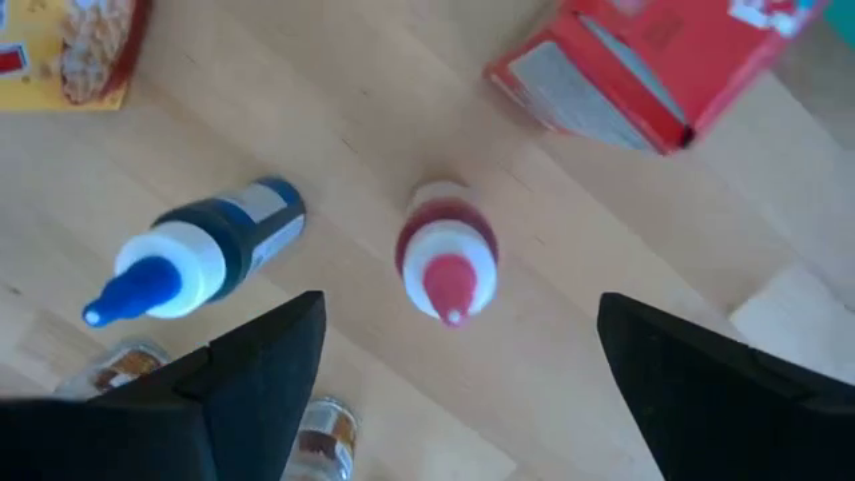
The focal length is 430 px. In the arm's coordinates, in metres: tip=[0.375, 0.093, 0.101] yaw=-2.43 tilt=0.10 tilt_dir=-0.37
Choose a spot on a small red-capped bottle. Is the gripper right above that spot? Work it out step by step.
Small red-capped bottle: at (448, 267)
Spot straight below the gripper: (465, 297)
Offset right in the picture ≈ -0.005 m
Offset up in the picture ≈ 0.007 m
Picture right, in the arm's axes = (cos(yaw), sin(yaw)) = (cos(-2.43), sin(-2.43)) = (-0.757, -0.653)
Picture up, in the arm's axes = (-sin(yaw), cos(yaw)) = (0.653, -0.757)
Move = offset right × picture right + offset up × picture up = -0.005 × (-0.757, -0.653) + 0.007 × (0.653, -0.757) = (0.008, -0.002) m
Goal = tip + move = (0.375, 0.093) + (0.008, -0.002) = (0.383, 0.091) m
Distance to move = √(0.008² + (-0.002)²) = 0.008 m
Lined up (within 0.02 m)? 0.008 < 0.02, so yes
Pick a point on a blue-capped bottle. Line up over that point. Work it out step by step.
Blue-capped bottle: at (201, 261)
Spot straight below the gripper: (465, 297)
Offset right in the picture ≈ -0.078 m
Offset up in the picture ≈ 0.006 m
Picture right, in the arm's axes = (cos(yaw), sin(yaw)) = (cos(-2.43), sin(-2.43)) = (-0.757, -0.653)
Picture up, in the arm's axes = (-sin(yaw), cos(yaw)) = (0.653, -0.757)
Move = offset right × picture right + offset up × picture up = -0.078 × (-0.757, -0.653) + 0.006 × (0.653, -0.757) = (0.063, 0.046) m
Goal = tip + move = (0.375, 0.093) + (0.063, 0.046) = (0.438, 0.139) m
Distance to move = √(0.063² + 0.046²) = 0.078 m
Lined up to begin with (within 0.02 m)? 0.078 ≥ 0.02, so no
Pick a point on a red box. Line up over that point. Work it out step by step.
Red box: at (655, 67)
Spot straight below the gripper: (465, 297)
Offset right in the picture ≈ 0.034 m
Offset up in the picture ≈ 0.056 m
Picture right, in the arm's axes = (cos(yaw), sin(yaw)) = (cos(-2.43), sin(-2.43)) = (-0.757, -0.653)
Picture up, in the arm's axes = (-sin(yaw), cos(yaw)) = (0.653, -0.757)
Move = offset right × picture right + offset up × picture up = 0.034 × (-0.757, -0.653) + 0.056 × (0.653, -0.757) = (0.011, -0.065) m
Goal = tip + move = (0.375, 0.093) + (0.011, -0.065) = (0.386, 0.028) m
Distance to move = √(0.011² + (-0.065)²) = 0.066 m
Lined up to begin with (within 0.02 m)? 0.066 ≥ 0.02, so no
